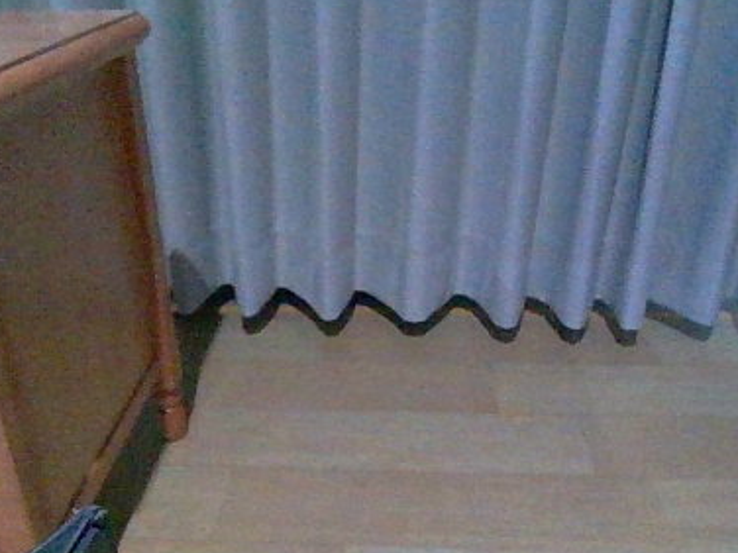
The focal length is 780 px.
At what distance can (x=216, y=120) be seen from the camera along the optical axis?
3.519ft

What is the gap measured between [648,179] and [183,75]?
0.622 meters

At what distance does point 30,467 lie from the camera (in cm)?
57.9

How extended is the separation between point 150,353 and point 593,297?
0.655 m

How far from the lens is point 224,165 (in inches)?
43.68

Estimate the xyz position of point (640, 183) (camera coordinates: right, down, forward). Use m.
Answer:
(0.372, -0.126, 1.090)

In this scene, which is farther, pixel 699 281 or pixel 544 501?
pixel 699 281

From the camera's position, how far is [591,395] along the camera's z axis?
108.1cm

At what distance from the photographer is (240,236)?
1131 mm

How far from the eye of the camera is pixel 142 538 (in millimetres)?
823

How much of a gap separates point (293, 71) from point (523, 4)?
298 millimetres

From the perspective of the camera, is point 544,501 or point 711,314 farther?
point 711,314

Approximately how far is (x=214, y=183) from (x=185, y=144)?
2.95 inches

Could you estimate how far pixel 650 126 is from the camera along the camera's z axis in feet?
3.408

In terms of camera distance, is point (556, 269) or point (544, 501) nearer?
point (544, 501)

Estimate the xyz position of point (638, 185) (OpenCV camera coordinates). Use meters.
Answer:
(0.371, -0.124, 1.095)

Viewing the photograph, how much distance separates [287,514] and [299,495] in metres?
0.036

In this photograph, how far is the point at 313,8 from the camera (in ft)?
3.310

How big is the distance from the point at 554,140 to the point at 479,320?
0.339m

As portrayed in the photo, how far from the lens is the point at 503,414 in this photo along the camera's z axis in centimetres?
103.9

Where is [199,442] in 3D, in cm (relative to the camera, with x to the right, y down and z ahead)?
(-21.7, 21.2, 98.0)
